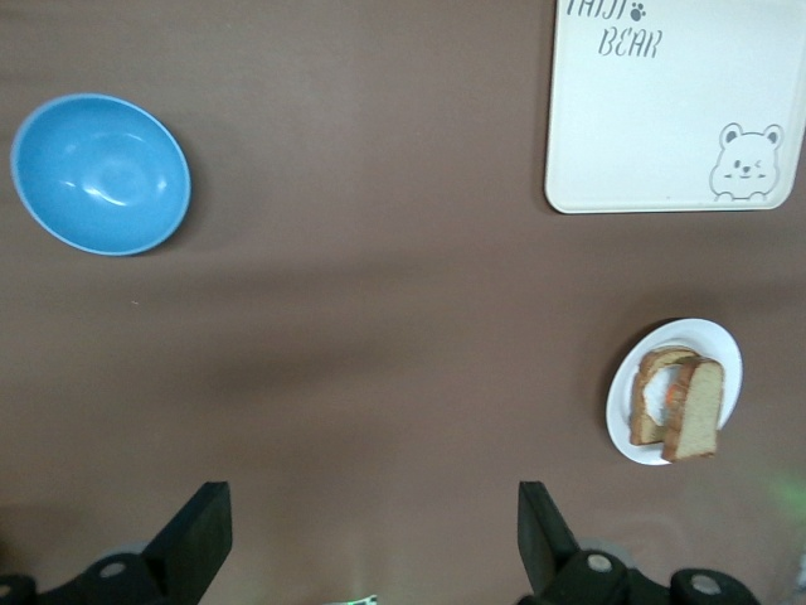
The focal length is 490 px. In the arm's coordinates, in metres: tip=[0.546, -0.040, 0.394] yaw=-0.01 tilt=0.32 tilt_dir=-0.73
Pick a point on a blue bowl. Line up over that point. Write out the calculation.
Blue bowl: pixel (98, 170)
Going straight down, the gripper lands at: (307, 262)
Error right in the image ~ -0.184 m
Error up in the image ~ 0.101 m
Image right, in the arm's axes = (cos(yaw), sin(yaw)) = (cos(-0.01), sin(-0.01)) = (1.000, -0.010)
Image up, in the arm's axes = (-sin(yaw), cos(yaw)) = (0.010, 1.000)
Move = error right * image right + error up * image up = -0.184 * (1.000, -0.010) + 0.101 * (0.010, 1.000) = (-0.183, 0.103) m
New position = tip + move = (0.546, -0.040) + (-0.183, 0.103) = (0.363, 0.063) m
Length of the move = sqrt((-0.183)**2 + 0.103**2) = 0.210 m
Lined up already (within 0.02 m)? 0.210 >= 0.02, so no
